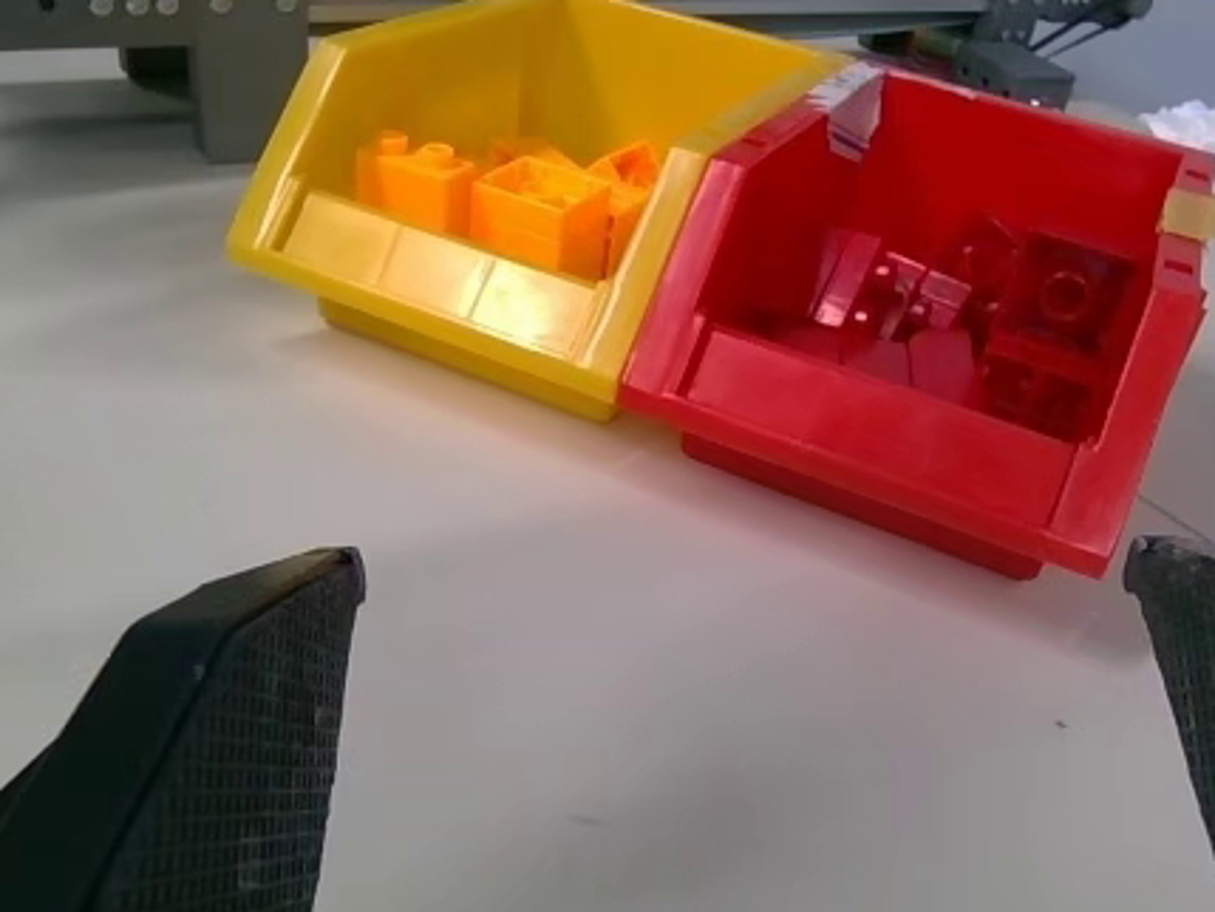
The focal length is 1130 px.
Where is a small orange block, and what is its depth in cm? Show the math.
Location: (536, 211)
Opposite edges: (475, 197), (606, 230)
Span in pixels = sqrt((606 - 475)**2 + (230 - 197)**2) = 135 px
Real span ~ 4.0 cm
Distance from the camera = focal length * real span / span in pixels = 1130 * 4.0 / 135 = 33.5 cm
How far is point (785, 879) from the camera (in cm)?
18.8
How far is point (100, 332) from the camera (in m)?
0.301
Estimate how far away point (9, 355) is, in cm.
28.6
